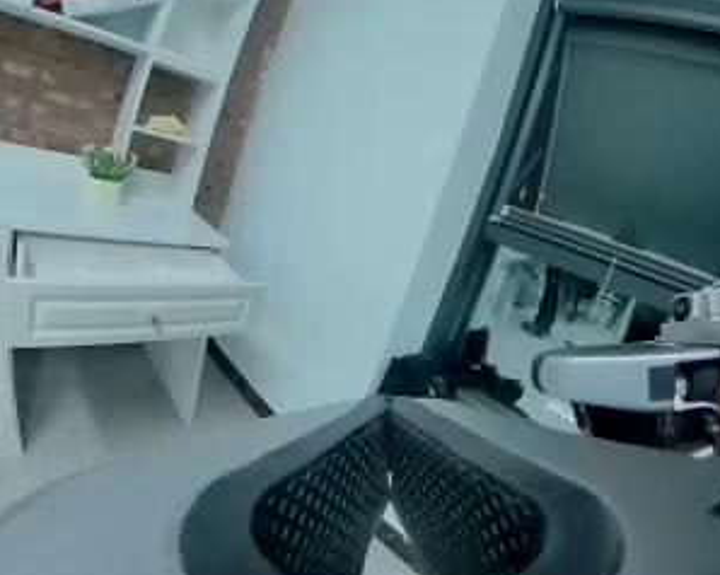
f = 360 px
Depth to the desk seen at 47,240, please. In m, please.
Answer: ~0.783 metres
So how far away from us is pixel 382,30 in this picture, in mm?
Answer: ~1100 millimetres
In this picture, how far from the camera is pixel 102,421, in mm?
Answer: ~1215 millimetres
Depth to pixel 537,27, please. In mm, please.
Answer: ~945 millimetres
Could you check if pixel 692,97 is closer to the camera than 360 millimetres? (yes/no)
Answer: no
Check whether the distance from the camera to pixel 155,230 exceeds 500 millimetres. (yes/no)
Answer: yes
